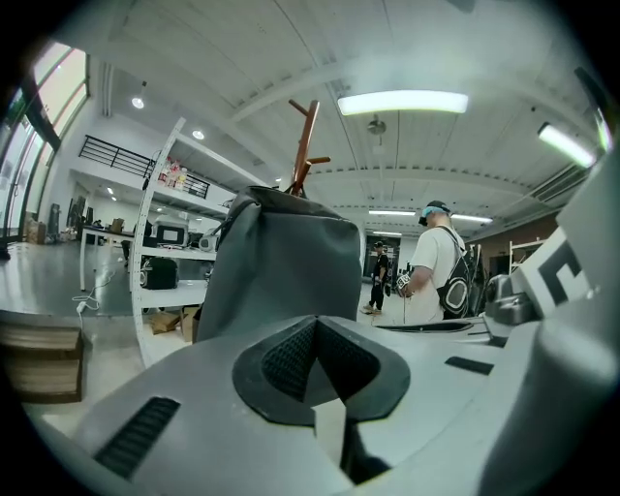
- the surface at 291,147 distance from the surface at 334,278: 266.8 centimetres.
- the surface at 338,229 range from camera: 26.2 centimetres.
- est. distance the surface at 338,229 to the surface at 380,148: 196.6 centimetres.
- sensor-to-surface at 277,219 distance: 25.3 centimetres.
